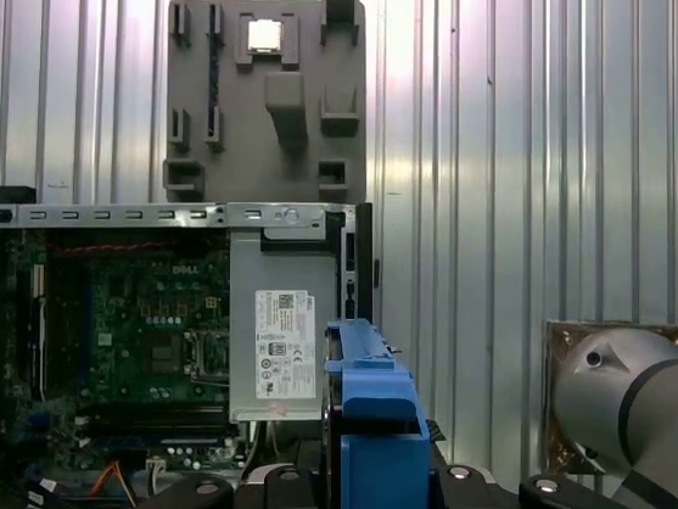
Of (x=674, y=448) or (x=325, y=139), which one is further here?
(x=325, y=139)

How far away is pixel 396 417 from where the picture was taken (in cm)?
11.9

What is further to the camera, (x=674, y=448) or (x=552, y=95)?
(x=552, y=95)

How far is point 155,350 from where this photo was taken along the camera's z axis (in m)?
0.48

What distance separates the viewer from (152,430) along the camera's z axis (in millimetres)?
469

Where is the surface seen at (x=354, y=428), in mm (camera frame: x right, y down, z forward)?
(4, 43, 120)

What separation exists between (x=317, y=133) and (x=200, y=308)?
0.709 ft

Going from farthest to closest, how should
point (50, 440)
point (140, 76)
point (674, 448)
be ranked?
1. point (140, 76)
2. point (50, 440)
3. point (674, 448)

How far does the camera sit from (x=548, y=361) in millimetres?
512

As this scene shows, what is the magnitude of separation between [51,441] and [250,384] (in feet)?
0.87

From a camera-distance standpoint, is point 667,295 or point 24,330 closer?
point 24,330

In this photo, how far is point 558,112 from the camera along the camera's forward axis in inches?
20.67

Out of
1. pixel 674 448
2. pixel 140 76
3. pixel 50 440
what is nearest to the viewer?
pixel 674 448

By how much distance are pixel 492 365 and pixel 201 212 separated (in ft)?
1.14

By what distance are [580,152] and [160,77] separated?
18.09 inches

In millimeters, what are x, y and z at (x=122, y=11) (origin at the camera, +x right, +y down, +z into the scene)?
(-232, -260, 511)

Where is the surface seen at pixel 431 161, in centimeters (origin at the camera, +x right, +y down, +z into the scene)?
(9.9, -9.9, 51.8)

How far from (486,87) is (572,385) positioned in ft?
1.06

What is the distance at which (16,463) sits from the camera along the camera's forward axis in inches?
17.96

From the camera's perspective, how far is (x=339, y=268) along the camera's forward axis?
13.47 inches

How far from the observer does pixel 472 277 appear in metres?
0.52

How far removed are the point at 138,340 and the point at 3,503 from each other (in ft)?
0.61

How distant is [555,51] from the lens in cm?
52.8
